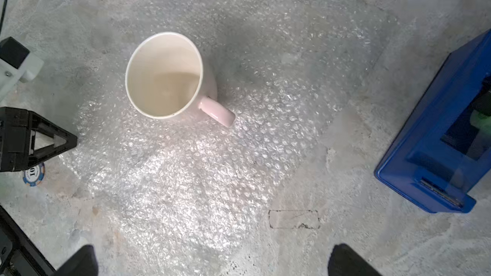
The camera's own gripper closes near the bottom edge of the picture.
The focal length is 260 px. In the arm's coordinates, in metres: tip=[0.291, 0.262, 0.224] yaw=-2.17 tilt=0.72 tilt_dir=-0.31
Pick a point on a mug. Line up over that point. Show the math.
Mug: pixel (160, 72)
Spot straight below the gripper: (255, 202)
Offset right in the image: about -0.101 m
Offset up in the image: about 0.139 m
Image right, in the arm's axes = (cos(yaw), sin(yaw)) = (cos(-2.17), sin(-2.17)) = (-0.564, -0.826)
Image up, in the arm's axes = (-sin(yaw), cos(yaw)) = (0.826, -0.564)
Move = offset right * image right + offset up * image up = -0.101 * (-0.564, -0.826) + 0.139 * (0.826, -0.564) = (0.172, 0.005) m
Target = tip + move = (0.291, 0.262) + (0.172, 0.005) = (0.463, 0.267) m
Distance to move = sqrt(0.172^2 + 0.005^2) = 0.172 m
Already lined up (within 0.02 m)? 0.172 >= 0.02, so no
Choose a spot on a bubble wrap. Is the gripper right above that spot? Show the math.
Bubble wrap: pixel (183, 181)
Spot straight below the gripper: (255, 202)
Offset right in the image: about -0.091 m
Offset up in the image: about 0.021 m
Image right, in the arm's axes = (cos(yaw), sin(yaw)) = (cos(-2.17), sin(-2.17)) = (-0.564, -0.826)
Image up, in the arm's axes = (-sin(yaw), cos(yaw)) = (0.826, -0.564)
Move = offset right * image right + offset up * image up = -0.091 * (-0.564, -0.826) + 0.021 * (0.826, -0.564) = (0.069, 0.063) m
Target = tip + move = (0.291, 0.262) + (0.069, 0.063) = (0.360, 0.325) m
Distance to move = sqrt(0.069^2 + 0.063^2) = 0.093 m
Lined up (within 0.02 m)? 0.093 >= 0.02, so no
